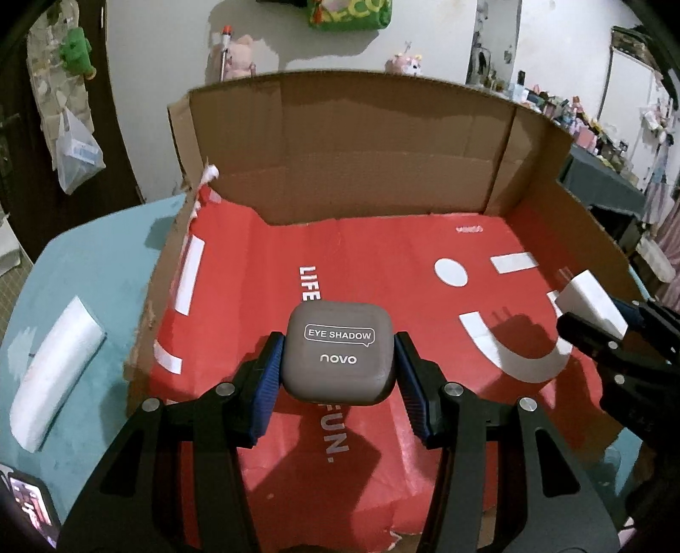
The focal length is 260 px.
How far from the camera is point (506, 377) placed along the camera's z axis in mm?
146

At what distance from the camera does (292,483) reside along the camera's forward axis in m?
0.104

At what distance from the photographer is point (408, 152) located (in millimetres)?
206

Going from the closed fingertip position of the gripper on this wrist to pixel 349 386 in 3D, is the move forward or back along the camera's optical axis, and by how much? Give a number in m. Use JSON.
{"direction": "back", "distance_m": 0.035}

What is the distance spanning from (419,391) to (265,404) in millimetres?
52

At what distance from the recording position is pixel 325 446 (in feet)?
0.398

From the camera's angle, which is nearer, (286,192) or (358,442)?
(358,442)

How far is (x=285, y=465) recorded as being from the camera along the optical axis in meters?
0.111

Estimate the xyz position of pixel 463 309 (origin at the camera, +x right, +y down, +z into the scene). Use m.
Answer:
(0.098, 0.029, 0.185)

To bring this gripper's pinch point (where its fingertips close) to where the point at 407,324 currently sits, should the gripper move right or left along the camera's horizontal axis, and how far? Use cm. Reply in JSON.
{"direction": "right", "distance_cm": 4.9}

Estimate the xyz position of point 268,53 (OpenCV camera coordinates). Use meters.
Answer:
(-0.292, -0.920, 0.795)

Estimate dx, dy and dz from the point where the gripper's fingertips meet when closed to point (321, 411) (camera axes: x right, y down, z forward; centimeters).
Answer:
(-0.9, 4.5, 0.5)

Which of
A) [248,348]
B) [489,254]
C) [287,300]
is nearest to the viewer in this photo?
[248,348]

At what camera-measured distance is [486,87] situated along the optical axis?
0.947 m

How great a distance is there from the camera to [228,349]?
0.459 feet

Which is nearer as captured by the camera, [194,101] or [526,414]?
[526,414]

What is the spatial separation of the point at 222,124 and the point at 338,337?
0.558 ft

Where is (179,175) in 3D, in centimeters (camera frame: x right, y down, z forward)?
(-84.9, -52.0, 115.8)

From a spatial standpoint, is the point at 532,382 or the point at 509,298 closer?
the point at 532,382

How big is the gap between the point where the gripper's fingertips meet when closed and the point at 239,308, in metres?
0.071

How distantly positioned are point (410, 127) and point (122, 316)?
292 millimetres

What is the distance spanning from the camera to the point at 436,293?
194 millimetres

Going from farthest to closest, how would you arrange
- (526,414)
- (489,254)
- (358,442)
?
1. (489,254)
2. (358,442)
3. (526,414)

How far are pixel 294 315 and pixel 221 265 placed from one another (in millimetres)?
86

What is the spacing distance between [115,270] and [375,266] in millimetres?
261

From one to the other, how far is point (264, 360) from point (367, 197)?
18.4 cm

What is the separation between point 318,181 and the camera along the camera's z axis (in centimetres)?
21.5
